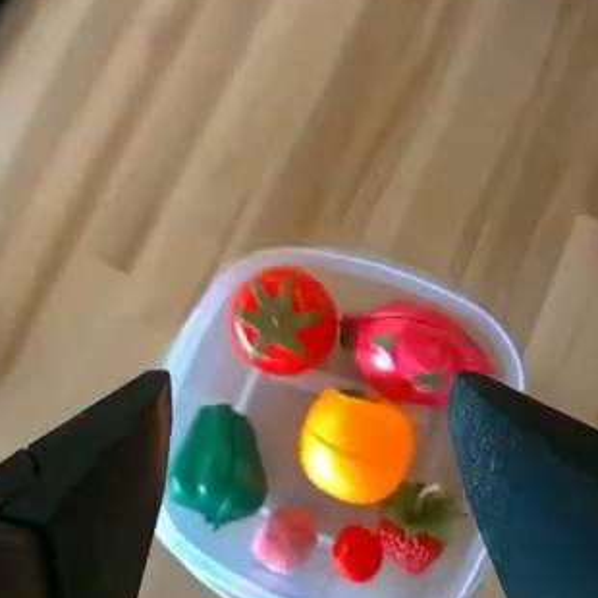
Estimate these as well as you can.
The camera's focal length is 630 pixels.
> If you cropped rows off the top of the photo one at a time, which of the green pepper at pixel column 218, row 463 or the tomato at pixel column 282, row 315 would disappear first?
the tomato
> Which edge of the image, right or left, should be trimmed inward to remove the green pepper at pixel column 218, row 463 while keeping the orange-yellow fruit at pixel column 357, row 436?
left
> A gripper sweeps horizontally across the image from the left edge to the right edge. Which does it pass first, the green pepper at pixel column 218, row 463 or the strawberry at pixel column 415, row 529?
the green pepper
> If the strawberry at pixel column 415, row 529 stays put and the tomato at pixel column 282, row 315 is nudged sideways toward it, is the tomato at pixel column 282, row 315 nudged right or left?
right
